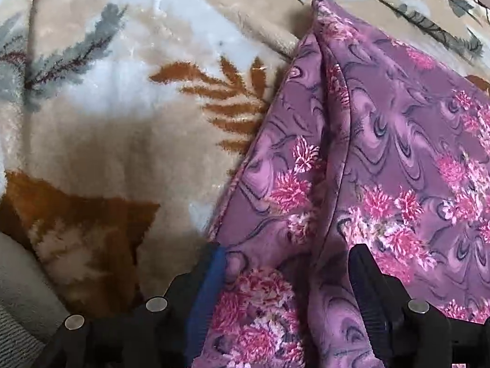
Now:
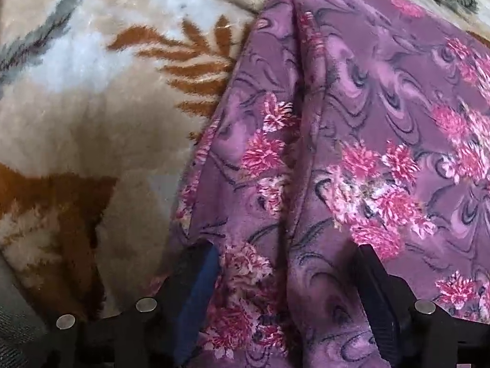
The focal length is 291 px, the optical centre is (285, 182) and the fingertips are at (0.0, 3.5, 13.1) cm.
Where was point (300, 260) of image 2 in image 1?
[320, 286]
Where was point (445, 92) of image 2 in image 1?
[449, 143]
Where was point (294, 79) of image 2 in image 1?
[321, 125]
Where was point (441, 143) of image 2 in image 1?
[442, 189]
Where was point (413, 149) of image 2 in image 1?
[419, 195]
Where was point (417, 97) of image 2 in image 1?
[425, 148]
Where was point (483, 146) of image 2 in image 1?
[478, 192]
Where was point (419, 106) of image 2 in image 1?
[426, 156]
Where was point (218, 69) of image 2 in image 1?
[253, 110]
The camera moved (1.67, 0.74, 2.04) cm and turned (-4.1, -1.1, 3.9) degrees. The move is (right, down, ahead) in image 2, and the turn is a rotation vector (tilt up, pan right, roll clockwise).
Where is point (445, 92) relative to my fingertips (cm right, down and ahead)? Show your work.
In image 1: (449, 143)
Lens distortion: too large to triangulate
Depth ≈ 15.4 cm
Right of the camera ≈ 9.9 cm
Down from the camera ≈ -5.6 cm
From the fingertips = (right, down, depth) − fingertips = (9.9, -5.6, 15.4) − (0.0, 3.5, 13.1) = (9.9, -9.1, 2.3) cm
Would closing now pinch that exact spot? no
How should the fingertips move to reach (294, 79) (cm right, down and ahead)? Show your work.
In image 1: (321, 125)
Lens distortion: small
With the camera's turn undone = (321, 125) rotated by (4.1, 1.1, -3.9) degrees = (323, 100)
Parallax in x = 323 − 294 = 29 px
Pixels from centre = 323 − 285 = 38 px
Depth = (focal length × move right − pixels from centre × move ahead) / parallax = (291 × 1.67 − 38 × 2.04) / 29 = (485.97 − 77.52) / 29 = 408.45 / 29 = 14.1 cm
Right of the camera ≈ 0.5 cm
Down from the camera ≈ -5.3 cm
From the fingertips = (right, down, depth) − fingertips = (0.5, -5.3, 14.1) − (0.0, 3.5, 13.1) = (0.5, -8.8, 1.0) cm
Would closing now pinch that exact spot? no
